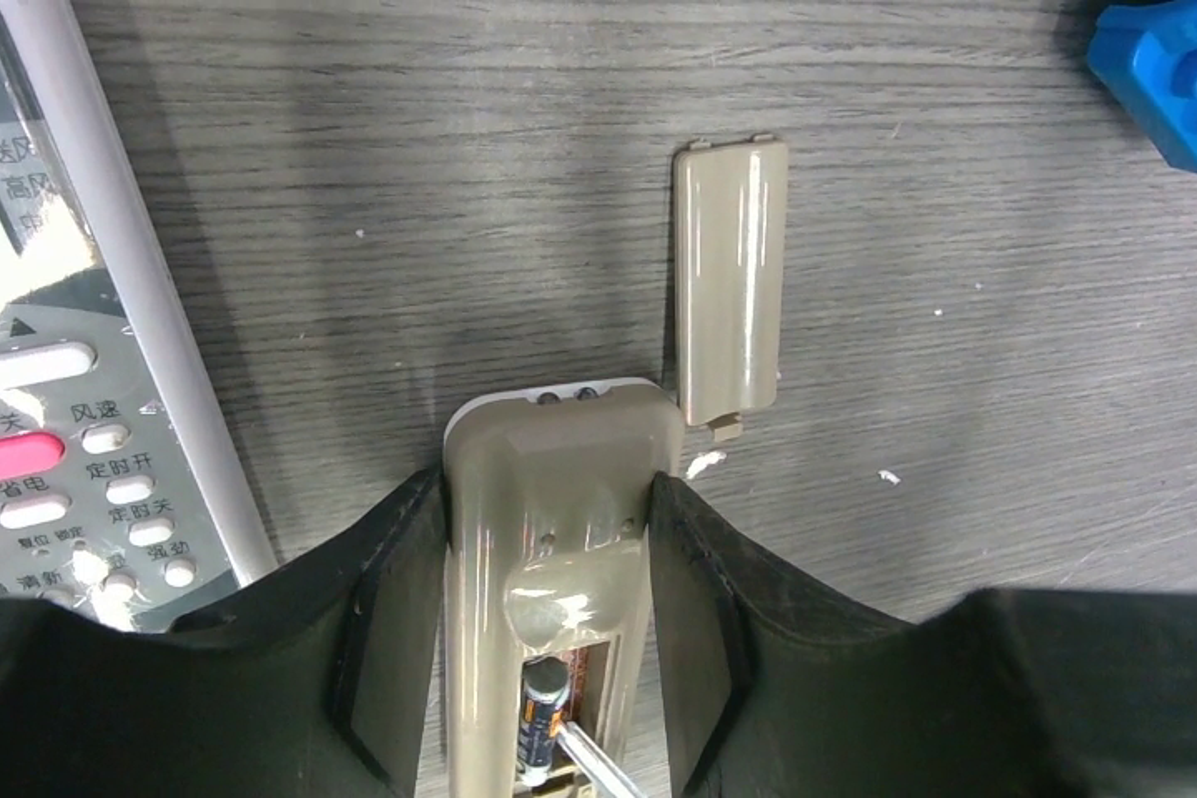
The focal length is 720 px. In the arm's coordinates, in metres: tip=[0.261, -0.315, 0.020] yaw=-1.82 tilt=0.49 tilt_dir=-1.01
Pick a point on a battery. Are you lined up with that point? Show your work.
Battery: at (542, 674)
Going straight down, the gripper lands at: (540, 489)
Offset right in the picture ≈ -0.002 m
Offset up in the picture ≈ -0.050 m
Picture right, in the arm's axes = (cos(yaw), sin(yaw)) = (cos(-1.82), sin(-1.82)) = (-0.247, -0.969)
Picture up, in the arm's axes = (-sin(yaw), cos(yaw)) = (0.969, -0.247)
Move = offset right × picture right + offset up × picture up = -0.002 × (-0.247, -0.969) + (-0.050) × (0.969, -0.247) = (-0.048, 0.014) m
Target = tip + move = (0.261, -0.315) + (-0.048, 0.014) = (0.213, -0.301) m
Length of the move = √((-0.048)² + 0.014²) = 0.050 m
Lined up (within 0.02 m)? 0.050 ≥ 0.02, so no
